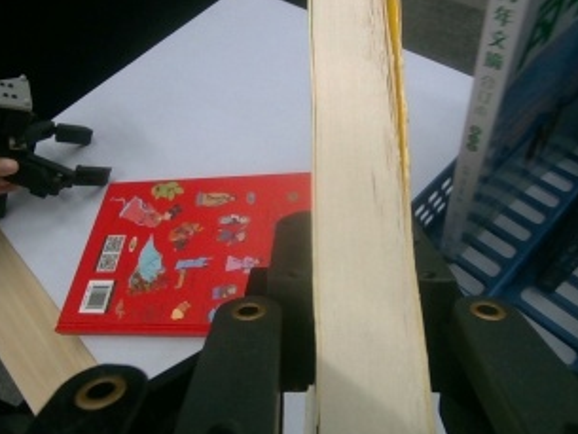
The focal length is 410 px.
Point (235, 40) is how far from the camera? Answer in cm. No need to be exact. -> 60 centimetres
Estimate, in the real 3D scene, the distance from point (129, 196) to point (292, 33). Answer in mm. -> 326 millimetres
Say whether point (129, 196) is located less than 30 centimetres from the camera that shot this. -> No
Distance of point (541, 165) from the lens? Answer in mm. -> 366 millimetres
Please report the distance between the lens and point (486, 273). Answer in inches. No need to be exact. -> 14 inches
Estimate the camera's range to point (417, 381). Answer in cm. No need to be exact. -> 6 centimetres
